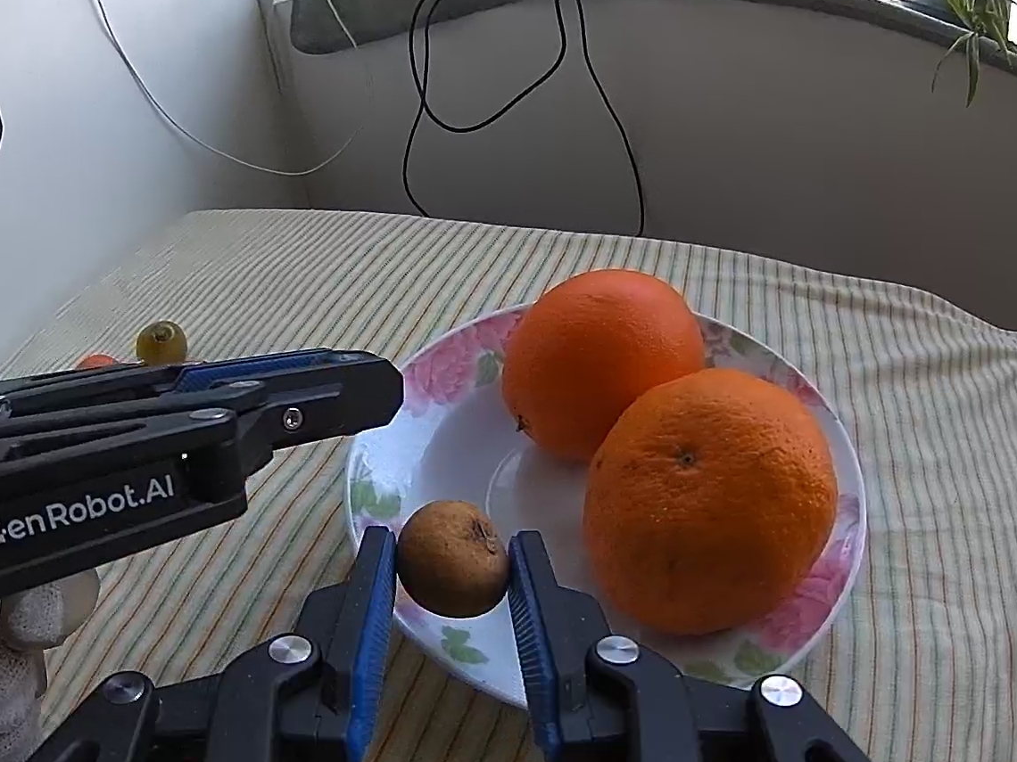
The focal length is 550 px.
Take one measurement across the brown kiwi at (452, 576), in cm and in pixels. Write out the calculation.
Actual size: about 2.6 cm
Edges: (452, 501), (452, 617)
Size in the image = 617 - 501 = 116 px
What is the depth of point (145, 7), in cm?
38.1
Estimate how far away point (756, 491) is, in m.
0.111
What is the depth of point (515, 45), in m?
0.439
